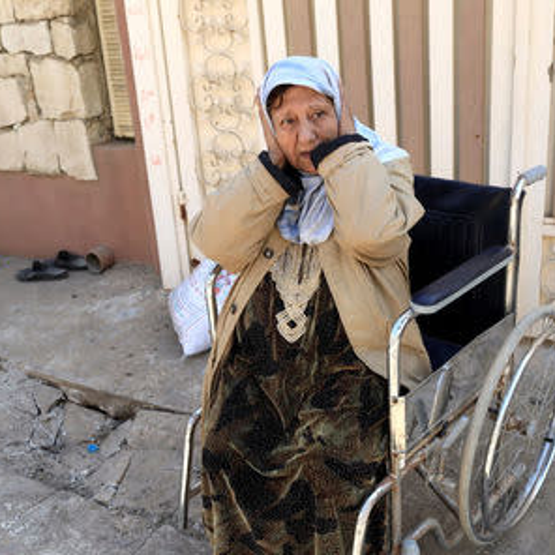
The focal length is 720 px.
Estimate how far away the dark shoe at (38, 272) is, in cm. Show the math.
Edge pixels: (15, 274), (68, 271)
Actual span across the view ~ 32.4 cm
Span in pixels = sqrt((68 - 15)**2 + (274 - 271)**2) = 53 px
Depth = focal length * actual span / span in pixels = 720 * 32.4 / 53 = 440.2 cm
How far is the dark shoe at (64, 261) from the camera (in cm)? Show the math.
Edge pixels: (48, 258), (86, 269)
Actual span across the view ~ 24.5 cm
Span in pixels = sqrt((86 - 48)**2 + (269 - 258)**2) = 40 px
Depth = focal length * actual span / span in pixels = 720 * 24.5 / 40 = 441.0 cm
